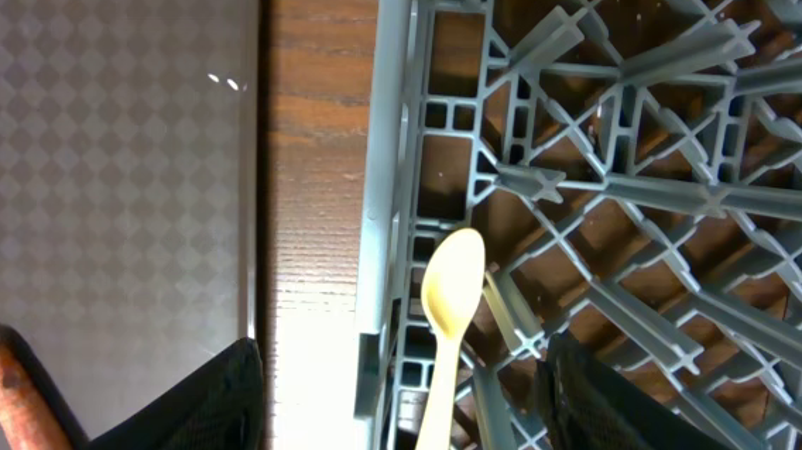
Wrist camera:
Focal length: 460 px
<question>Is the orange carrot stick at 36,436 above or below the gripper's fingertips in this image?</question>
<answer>The orange carrot stick at 36,436 appears below the gripper's fingertips in the image.</answer>
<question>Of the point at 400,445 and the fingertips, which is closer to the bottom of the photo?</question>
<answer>The point at 400,445 is closer to the bottom edge than the fingertips.</answer>
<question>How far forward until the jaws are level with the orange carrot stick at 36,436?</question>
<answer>Looks like 0.105 meters.</answer>
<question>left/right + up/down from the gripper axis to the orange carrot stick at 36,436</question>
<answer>Go 0.202 meters to the left and 0.152 meters down.</answer>
